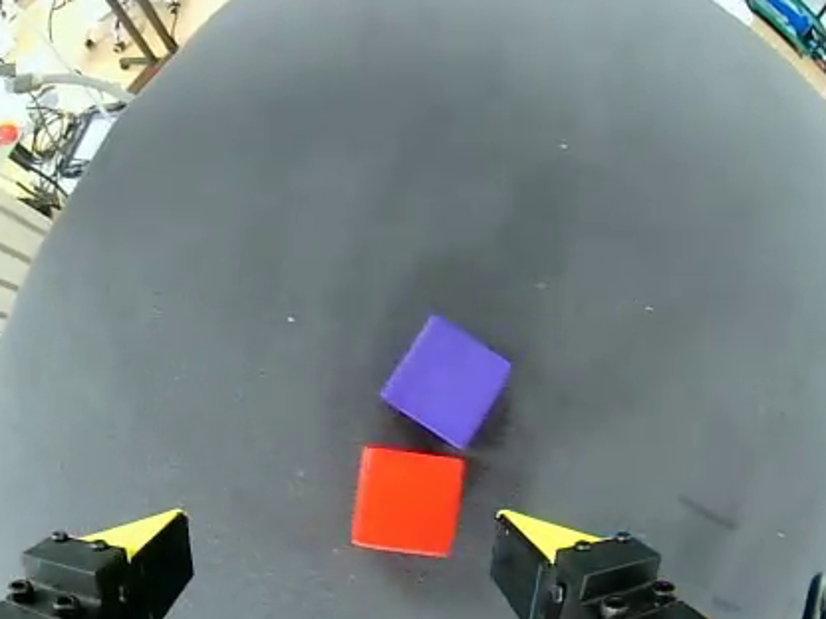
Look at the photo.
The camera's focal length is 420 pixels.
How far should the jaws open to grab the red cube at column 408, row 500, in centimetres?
3.0 centimetres

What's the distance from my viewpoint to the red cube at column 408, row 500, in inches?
4.5 inches

